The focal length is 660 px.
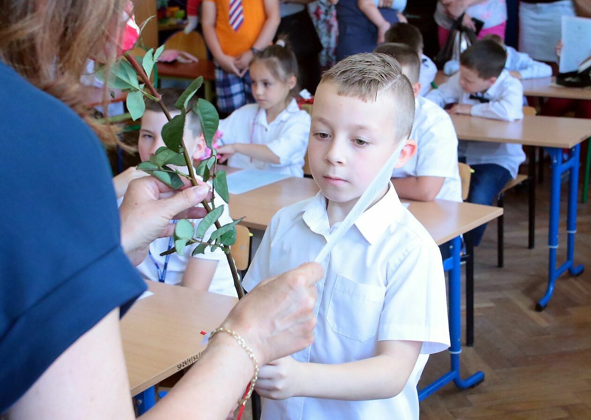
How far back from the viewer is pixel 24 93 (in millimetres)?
593

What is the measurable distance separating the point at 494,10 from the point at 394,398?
4.83m

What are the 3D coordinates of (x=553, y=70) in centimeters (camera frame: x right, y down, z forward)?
(226, -122, 581)

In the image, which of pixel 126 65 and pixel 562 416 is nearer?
pixel 126 65

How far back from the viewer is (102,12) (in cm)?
75

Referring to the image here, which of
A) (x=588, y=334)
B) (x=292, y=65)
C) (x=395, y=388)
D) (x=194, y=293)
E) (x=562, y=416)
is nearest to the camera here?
(x=395, y=388)

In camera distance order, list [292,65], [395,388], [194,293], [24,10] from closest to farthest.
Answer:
[24,10]
[395,388]
[194,293]
[292,65]

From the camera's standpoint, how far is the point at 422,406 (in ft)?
8.15

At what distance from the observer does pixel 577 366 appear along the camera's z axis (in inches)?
106

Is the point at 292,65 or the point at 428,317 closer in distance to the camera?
the point at 428,317

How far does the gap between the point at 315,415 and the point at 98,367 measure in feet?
2.42

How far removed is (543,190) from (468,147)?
1.64 meters

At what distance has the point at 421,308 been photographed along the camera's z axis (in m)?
1.19

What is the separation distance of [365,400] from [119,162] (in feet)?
13.9

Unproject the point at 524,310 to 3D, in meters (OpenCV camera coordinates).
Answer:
(1.10, 0.48, 3.19)

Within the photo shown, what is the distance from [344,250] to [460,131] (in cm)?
236

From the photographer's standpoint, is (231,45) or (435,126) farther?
(231,45)

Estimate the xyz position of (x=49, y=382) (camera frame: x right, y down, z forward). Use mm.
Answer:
(-218, 154, 588)

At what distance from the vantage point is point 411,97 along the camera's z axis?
134cm

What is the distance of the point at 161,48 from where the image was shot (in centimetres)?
95

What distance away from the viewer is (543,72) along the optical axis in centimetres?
518

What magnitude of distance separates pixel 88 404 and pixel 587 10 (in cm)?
564

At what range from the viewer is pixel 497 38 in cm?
478
